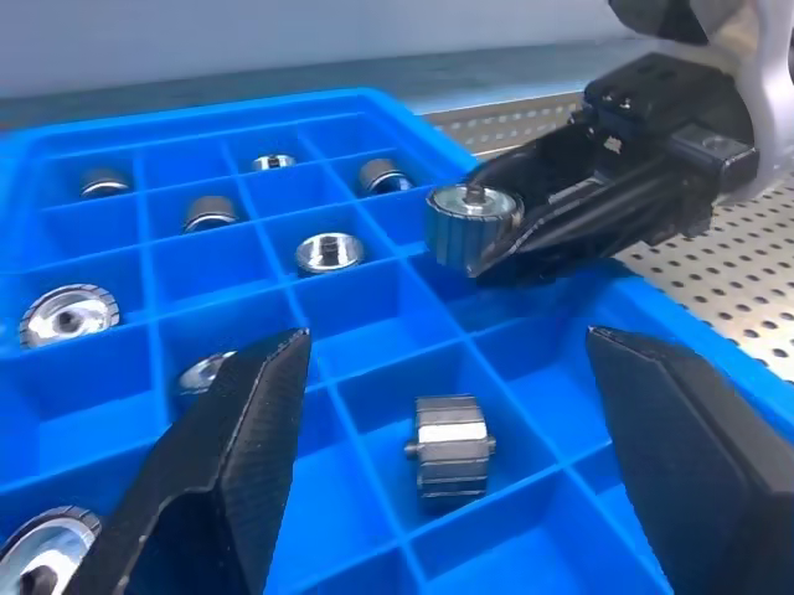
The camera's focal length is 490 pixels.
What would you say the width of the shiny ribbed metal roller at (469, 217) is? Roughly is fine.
3 centimetres
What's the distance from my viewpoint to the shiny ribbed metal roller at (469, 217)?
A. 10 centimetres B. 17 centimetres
B. 17 centimetres
